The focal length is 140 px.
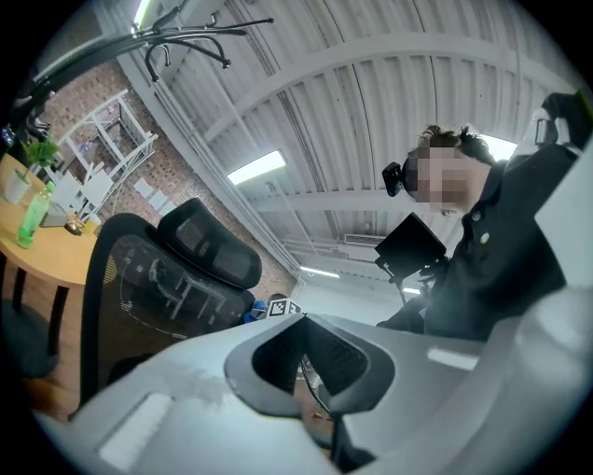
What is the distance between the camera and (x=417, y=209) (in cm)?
148.8

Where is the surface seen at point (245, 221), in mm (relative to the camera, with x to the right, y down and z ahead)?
(-1228, -386, 3291)

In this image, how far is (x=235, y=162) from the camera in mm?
2479

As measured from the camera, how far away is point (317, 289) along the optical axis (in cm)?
456.3

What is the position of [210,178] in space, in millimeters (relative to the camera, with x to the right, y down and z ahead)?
(-1749, -1196, 2499)

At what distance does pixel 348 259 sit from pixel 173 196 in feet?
12.603

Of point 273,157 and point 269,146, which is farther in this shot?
point 269,146

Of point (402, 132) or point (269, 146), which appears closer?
point (402, 132)

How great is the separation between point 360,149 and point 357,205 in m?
0.770

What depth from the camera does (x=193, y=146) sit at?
2009mm

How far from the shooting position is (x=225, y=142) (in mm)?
2159

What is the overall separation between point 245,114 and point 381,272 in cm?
446.6

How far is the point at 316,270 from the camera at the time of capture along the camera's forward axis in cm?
371.5

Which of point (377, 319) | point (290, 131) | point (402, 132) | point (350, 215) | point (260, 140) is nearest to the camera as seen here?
point (402, 132)

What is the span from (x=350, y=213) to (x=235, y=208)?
96.31 inches

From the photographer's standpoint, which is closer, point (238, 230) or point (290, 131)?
point (290, 131)

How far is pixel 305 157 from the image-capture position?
190.3 cm

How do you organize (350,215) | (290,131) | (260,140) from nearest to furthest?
(290,131)
(260,140)
(350,215)

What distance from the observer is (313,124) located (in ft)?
4.875

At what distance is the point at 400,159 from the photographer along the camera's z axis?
1.331 meters

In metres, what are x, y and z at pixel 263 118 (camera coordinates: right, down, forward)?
(-0.479, -1.688, 1.643)

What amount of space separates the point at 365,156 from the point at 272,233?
8.492 ft

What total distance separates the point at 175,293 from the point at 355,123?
199.5cm
